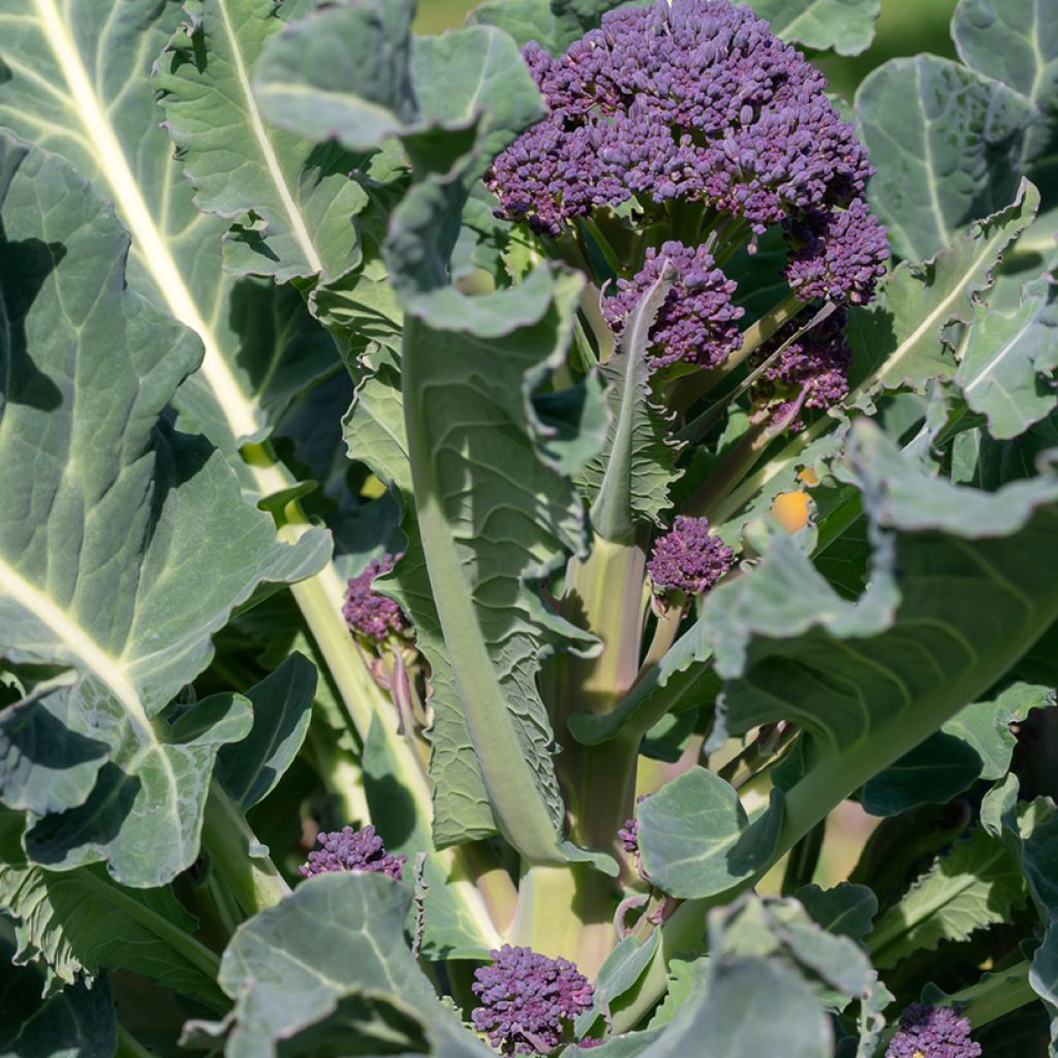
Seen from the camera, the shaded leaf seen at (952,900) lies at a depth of 71.9 centimeters.
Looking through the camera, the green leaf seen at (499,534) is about 58.8 centimeters away.
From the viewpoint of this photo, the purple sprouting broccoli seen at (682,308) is 63.2 centimeters away.
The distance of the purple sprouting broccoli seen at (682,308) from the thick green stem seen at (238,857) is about 21.8 centimeters.
